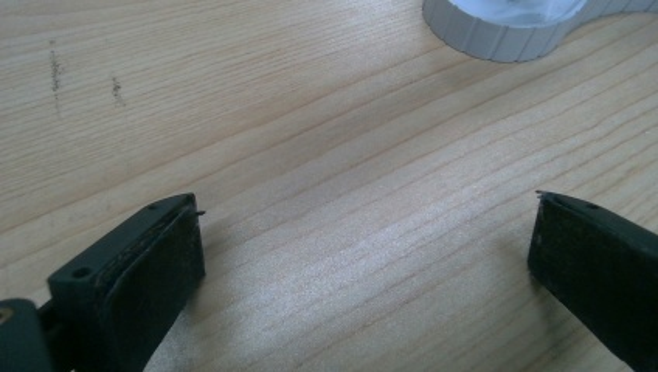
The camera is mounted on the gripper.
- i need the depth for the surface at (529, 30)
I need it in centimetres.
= 11.8
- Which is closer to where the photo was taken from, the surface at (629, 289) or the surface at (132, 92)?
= surface at (629, 289)
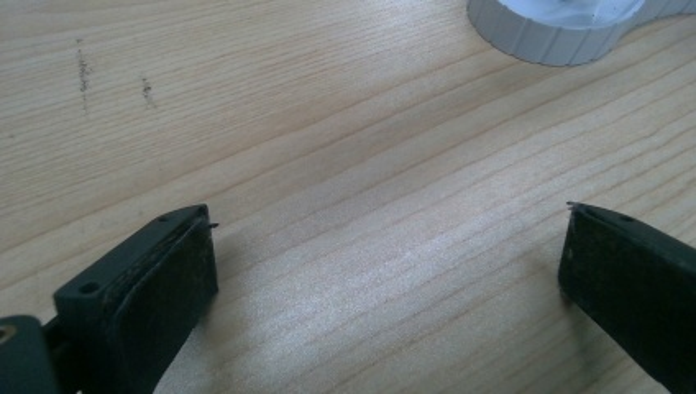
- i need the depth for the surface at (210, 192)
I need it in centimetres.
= 10.6
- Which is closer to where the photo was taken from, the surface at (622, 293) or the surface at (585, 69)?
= surface at (622, 293)
